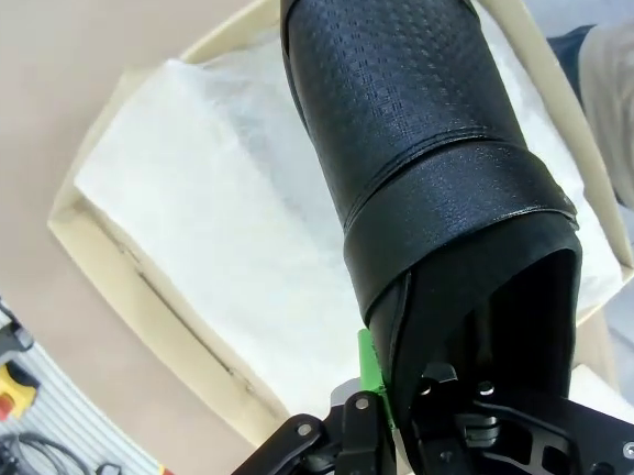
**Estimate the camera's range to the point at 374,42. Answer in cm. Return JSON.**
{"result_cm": 10.3}

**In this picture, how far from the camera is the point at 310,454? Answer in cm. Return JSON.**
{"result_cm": 9.5}

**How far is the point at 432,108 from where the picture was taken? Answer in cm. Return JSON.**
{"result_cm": 9.8}

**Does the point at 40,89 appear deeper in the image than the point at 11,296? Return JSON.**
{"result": false}

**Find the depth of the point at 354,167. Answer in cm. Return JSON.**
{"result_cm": 10.8}

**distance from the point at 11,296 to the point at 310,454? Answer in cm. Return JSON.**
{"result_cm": 46.1}

